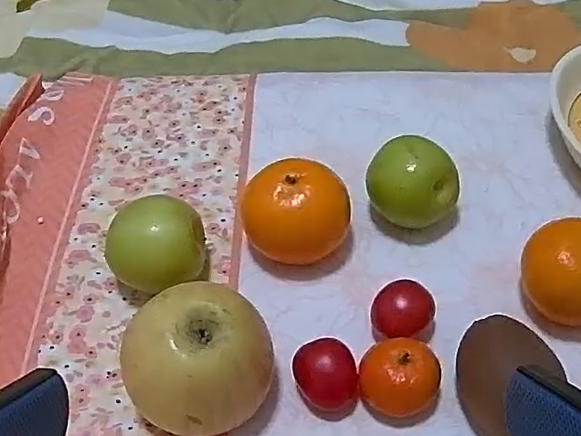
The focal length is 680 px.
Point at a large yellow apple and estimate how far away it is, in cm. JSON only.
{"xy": [197, 361], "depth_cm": 28.8}
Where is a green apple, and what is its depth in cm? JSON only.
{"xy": [411, 175], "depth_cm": 37.4}
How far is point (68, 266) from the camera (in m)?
0.395
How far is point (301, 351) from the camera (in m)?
0.324
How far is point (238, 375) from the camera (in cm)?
29.4
